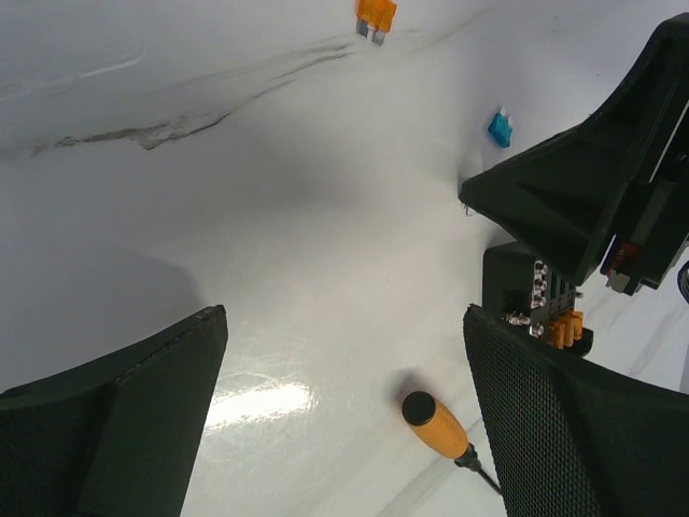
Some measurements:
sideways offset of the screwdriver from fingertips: Right: 49 millimeters
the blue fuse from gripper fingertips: 166 millimeters
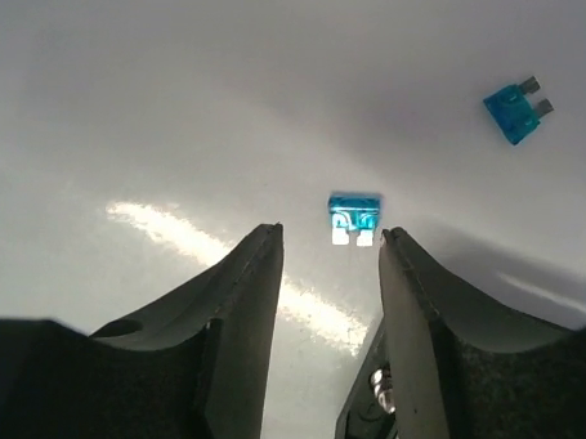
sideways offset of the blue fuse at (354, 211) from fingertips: Right: 11 millimeters
